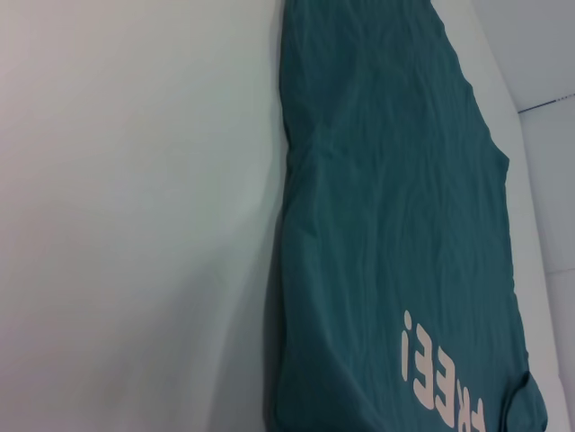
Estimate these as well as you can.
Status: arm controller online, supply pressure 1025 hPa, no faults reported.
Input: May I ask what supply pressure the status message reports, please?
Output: The reported supply pressure is 1025 hPa.
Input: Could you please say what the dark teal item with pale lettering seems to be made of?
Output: It seems to be made of soft fabric.
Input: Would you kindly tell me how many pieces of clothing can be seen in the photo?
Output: There is one piece of clothing in the photo.
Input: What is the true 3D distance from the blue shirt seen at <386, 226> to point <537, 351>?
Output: Looks like 491 mm.
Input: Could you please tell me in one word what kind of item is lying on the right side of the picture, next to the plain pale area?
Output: Clothing
